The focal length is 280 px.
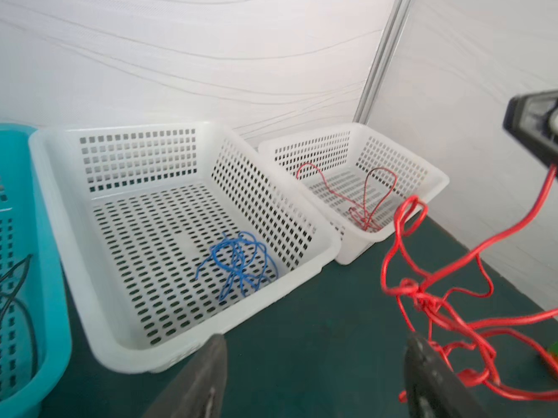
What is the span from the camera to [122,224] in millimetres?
436

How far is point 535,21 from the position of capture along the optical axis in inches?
17.18

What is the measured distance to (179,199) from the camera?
500mm

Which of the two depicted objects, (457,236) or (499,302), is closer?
(499,302)

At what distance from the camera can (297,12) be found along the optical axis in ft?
1.688

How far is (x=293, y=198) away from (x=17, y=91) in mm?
380

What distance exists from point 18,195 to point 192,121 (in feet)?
0.816

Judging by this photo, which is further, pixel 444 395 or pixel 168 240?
pixel 168 240

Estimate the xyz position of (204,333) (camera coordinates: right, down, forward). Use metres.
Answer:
(-0.057, 0.092, 0.240)

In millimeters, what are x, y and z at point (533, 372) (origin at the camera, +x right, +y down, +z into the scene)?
(370, 223, 382)

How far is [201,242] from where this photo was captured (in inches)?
17.41

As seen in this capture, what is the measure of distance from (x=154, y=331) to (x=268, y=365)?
0.131 meters

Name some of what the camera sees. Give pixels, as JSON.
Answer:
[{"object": "red cable", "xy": [368, 201]}]

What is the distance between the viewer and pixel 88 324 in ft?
0.750

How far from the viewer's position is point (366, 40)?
0.640m

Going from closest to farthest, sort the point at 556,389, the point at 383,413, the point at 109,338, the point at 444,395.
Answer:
1. the point at 444,395
2. the point at 109,338
3. the point at 383,413
4. the point at 556,389

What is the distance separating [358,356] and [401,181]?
405 mm

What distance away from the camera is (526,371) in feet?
1.253
